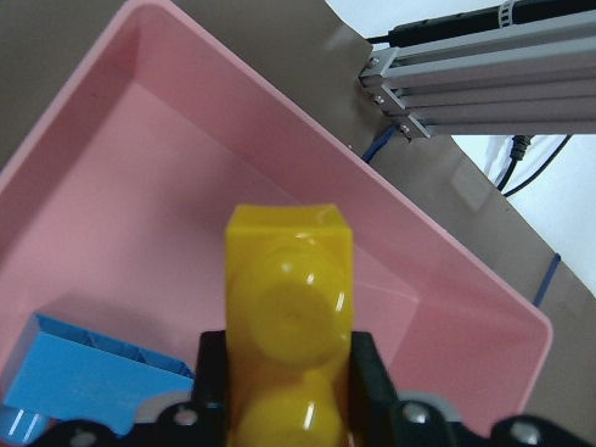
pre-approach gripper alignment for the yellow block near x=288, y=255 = left by 3 mm, up by 37 mm
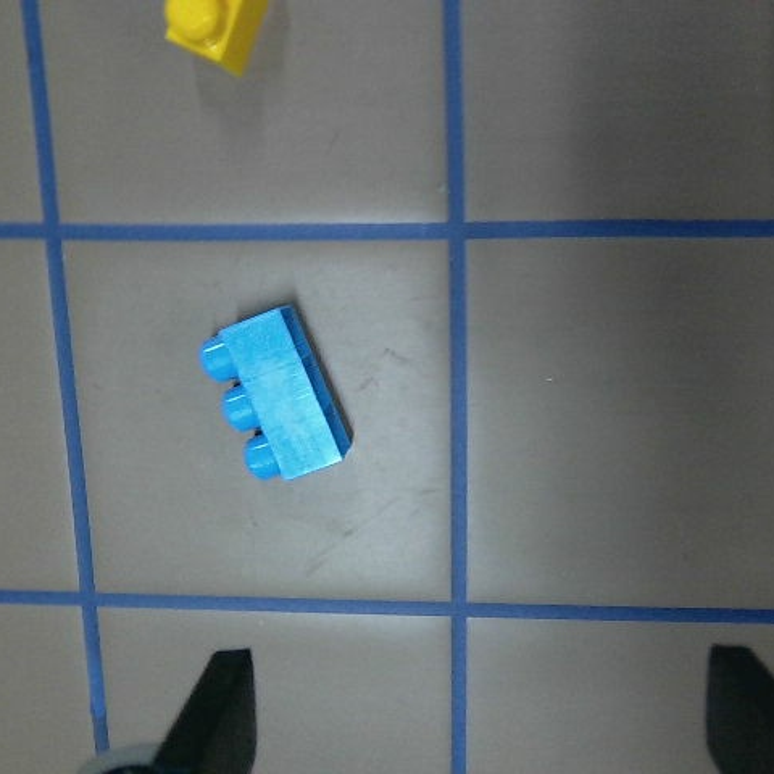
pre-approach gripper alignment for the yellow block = left by 122 mm, up by 214 mm
